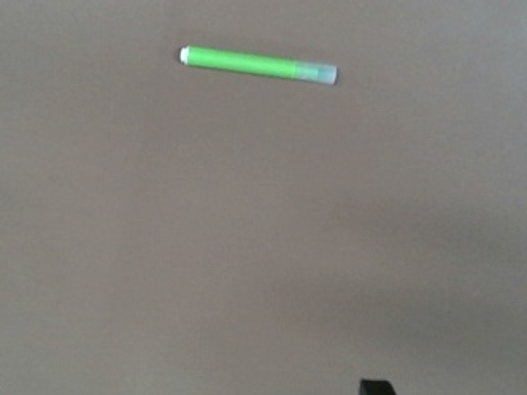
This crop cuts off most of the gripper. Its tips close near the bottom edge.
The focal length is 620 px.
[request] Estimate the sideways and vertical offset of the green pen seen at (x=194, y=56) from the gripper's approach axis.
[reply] Go 1.1cm left and 11.4cm up.
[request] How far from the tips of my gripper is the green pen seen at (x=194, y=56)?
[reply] 39.3cm in a straight line.
